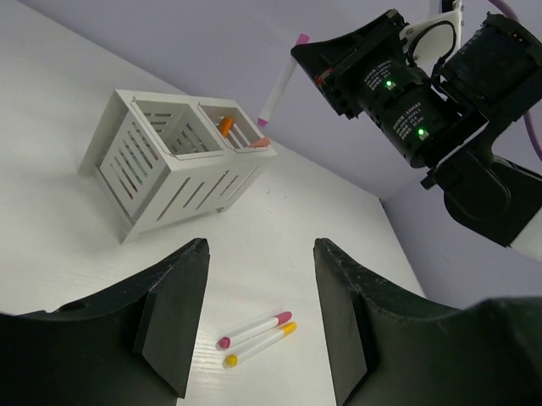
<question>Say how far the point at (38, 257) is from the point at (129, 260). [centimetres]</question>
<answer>8.5</answer>
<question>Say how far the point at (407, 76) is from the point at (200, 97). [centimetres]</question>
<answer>24.6</answer>
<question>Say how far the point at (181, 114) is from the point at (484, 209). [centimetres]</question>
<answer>33.0</answer>
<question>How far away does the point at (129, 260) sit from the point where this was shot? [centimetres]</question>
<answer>36.4</answer>
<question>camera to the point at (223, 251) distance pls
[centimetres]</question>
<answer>46.3</answer>
